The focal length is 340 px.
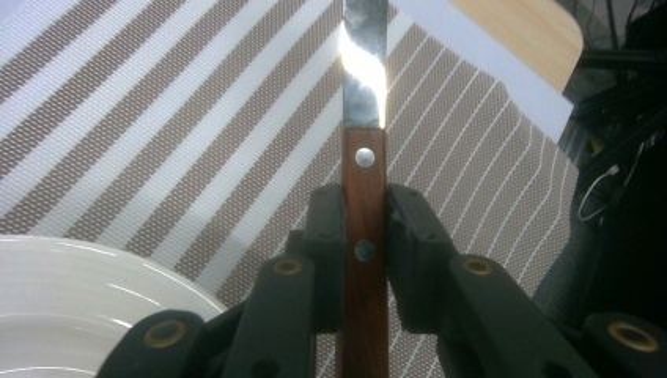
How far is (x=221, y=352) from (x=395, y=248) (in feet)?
0.144

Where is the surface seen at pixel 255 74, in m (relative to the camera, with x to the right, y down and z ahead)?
(-0.042, -0.062, 0.185)

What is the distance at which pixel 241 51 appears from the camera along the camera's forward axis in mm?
185

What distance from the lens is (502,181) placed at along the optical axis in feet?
0.708

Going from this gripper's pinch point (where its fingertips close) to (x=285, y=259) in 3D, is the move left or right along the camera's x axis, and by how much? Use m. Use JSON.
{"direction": "left", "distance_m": 0.019}

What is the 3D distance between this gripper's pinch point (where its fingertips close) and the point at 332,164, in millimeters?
79

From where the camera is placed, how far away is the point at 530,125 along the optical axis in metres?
0.229

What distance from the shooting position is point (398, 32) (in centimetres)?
21.4

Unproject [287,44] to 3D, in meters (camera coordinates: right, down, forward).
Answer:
(-0.026, -0.081, 0.193)

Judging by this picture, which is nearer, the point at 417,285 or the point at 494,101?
the point at 417,285

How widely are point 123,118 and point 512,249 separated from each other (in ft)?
0.747

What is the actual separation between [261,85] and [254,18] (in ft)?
0.132

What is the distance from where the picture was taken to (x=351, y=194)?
90 mm

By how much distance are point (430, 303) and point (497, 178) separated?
0.552ft

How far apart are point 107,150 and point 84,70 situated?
0.136ft

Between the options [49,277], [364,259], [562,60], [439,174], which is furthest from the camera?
[562,60]

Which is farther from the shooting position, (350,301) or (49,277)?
(49,277)

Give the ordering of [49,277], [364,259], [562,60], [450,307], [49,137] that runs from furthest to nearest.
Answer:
[562,60], [49,137], [49,277], [364,259], [450,307]

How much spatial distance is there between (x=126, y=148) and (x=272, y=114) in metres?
0.073

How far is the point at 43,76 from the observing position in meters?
0.158

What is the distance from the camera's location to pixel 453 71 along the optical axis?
0.220 m

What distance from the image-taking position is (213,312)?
129 mm

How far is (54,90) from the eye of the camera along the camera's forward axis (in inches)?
6.24

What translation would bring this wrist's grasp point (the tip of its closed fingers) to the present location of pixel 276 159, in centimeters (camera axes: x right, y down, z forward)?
(-3.9, -2.2, 6.8)

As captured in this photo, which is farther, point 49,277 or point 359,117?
point 49,277

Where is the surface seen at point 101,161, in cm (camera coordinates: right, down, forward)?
(-10.8, -1.3, 15.9)

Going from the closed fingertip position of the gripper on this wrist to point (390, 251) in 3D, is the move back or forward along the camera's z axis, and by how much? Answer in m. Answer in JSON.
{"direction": "back", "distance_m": 0.026}
